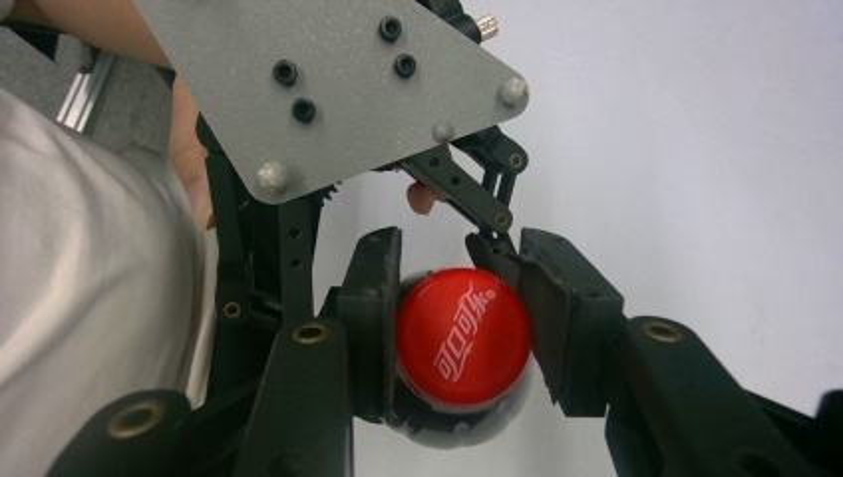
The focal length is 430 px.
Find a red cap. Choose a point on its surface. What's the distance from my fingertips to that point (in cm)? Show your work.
Where the fingertips would meet: pixel (455, 263), depth ≈ 11.2 cm
Red cap: pixel (462, 334), depth ≈ 8.9 cm
Ahead = object depth - fingertip depth = 8.9 - 11.2 = -2.3 cm
Right of the fingertips ≈ 0.0 cm
Down from the fingertips ≈ 1.3 cm
Total distance = √(ahead² + right² + down²) = √((-2.3)² + 0.0² + 1.3²) = 2.6 cm
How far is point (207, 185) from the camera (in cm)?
14.2
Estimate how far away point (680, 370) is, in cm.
6.0
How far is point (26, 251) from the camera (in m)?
0.23
